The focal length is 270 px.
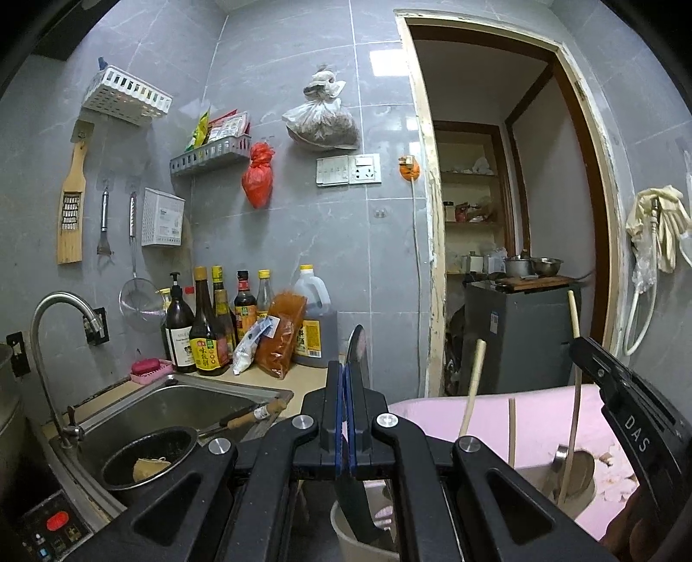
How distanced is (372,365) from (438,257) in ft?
1.143

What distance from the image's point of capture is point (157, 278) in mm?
638

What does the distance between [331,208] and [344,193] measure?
56mm

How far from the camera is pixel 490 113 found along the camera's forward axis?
147.7cm

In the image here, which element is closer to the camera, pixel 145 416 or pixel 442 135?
pixel 145 416

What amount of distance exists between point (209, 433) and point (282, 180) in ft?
2.199

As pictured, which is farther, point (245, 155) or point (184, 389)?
point (245, 155)

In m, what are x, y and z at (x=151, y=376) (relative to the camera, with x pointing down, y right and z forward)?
(0.189, -0.478, 0.524)

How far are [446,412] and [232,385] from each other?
44.2 centimetres

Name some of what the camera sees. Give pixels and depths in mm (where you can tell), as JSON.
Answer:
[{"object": "open doorway", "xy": [498, 216], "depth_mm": 1749}, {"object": "steel sink", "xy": [182, 402], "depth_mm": 515}, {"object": "dark flat utensil", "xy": [359, 346]}, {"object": "white holder", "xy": [346, 532]}, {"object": "black pot", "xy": [152, 454], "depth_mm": 354}, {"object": "faucet", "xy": [35, 336]}]

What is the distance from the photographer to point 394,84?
0.585 meters

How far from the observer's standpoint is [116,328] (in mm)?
488

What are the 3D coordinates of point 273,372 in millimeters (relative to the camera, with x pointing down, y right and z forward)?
(168, -162, 599)

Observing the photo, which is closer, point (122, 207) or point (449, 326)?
point (122, 207)

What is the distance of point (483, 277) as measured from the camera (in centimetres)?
170.5

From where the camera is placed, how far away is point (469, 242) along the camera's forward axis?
1884mm

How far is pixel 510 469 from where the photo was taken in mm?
49

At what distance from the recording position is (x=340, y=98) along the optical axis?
62.0 centimetres
